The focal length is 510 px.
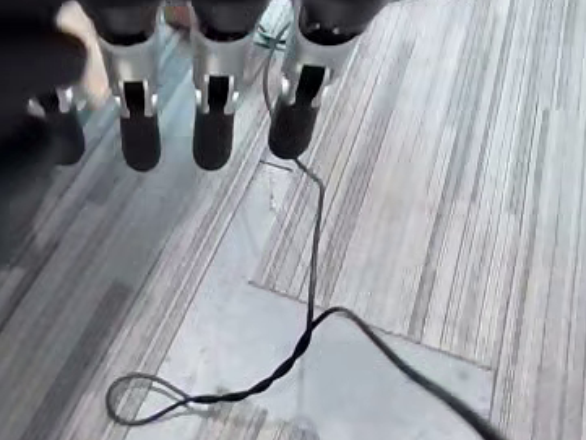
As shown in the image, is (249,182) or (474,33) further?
(474,33)

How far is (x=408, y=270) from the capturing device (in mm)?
709

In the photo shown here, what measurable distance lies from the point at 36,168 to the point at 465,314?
0.67 meters

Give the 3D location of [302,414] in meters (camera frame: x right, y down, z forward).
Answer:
(0.012, 0.230, 0.590)

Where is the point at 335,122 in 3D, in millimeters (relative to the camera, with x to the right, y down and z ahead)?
(62, -151, 844)

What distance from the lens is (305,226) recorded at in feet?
2.41

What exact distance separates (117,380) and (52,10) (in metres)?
0.61

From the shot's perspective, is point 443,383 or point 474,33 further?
point 474,33

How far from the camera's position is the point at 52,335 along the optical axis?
618 millimetres

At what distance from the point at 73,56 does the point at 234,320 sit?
603 millimetres

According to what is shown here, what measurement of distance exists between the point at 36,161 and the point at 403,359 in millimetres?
623

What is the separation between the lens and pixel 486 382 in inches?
25.00

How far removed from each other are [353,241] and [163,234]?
0.27m

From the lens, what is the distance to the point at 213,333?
63.7cm

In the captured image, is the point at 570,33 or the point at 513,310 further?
the point at 570,33

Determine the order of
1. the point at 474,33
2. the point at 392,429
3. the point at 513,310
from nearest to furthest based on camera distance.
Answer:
the point at 392,429
the point at 513,310
the point at 474,33

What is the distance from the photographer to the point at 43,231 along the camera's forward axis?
703 millimetres

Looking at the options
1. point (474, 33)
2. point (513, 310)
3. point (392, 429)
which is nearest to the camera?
point (392, 429)

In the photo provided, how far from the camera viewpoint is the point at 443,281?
70.4 centimetres

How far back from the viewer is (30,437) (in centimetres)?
54.6

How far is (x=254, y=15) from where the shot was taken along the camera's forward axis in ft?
0.46

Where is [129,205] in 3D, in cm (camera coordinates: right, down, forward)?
(-24.4, -2.3, 73.6)

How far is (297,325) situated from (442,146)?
0.37m
